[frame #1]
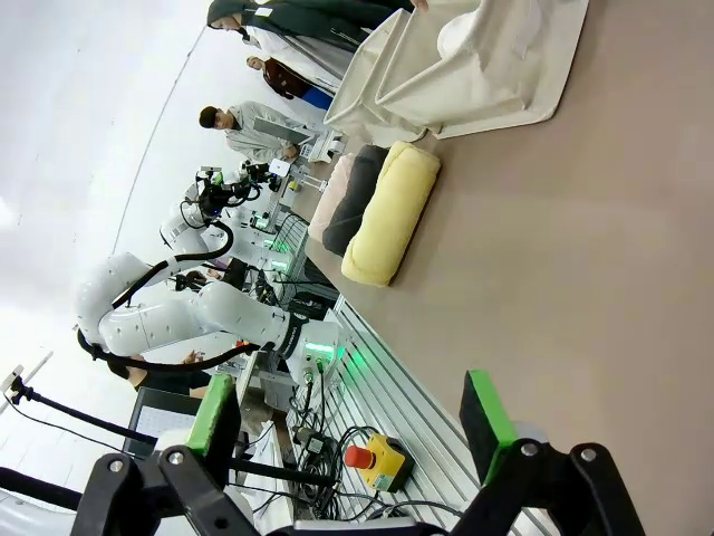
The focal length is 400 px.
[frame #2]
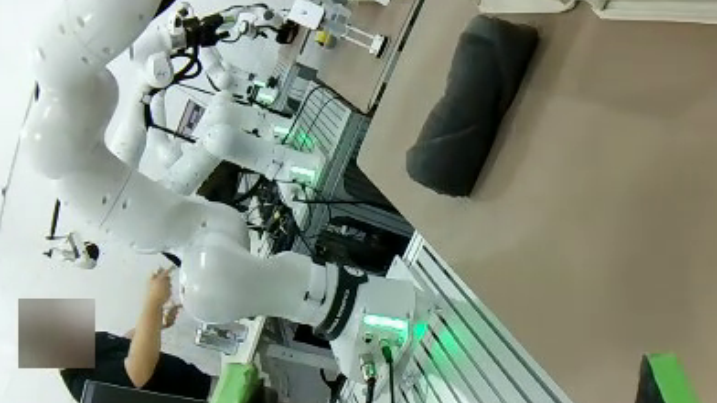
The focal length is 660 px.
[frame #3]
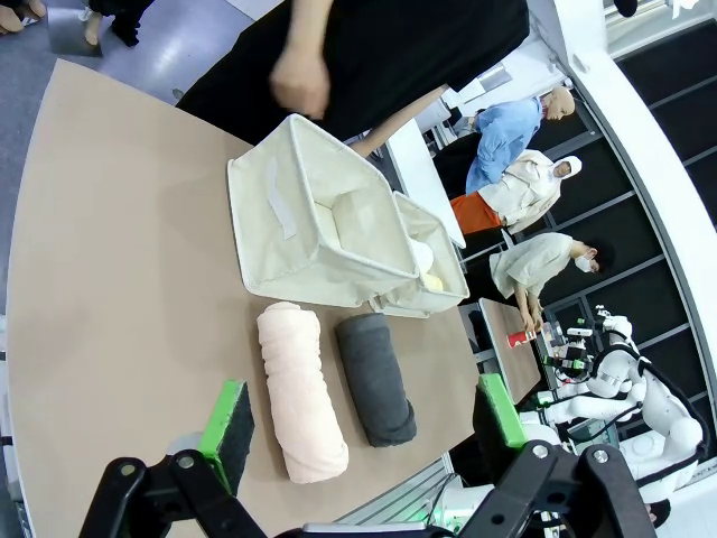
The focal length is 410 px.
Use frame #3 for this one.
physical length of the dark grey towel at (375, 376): 0.20 m
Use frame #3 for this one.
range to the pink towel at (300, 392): 0.44 m
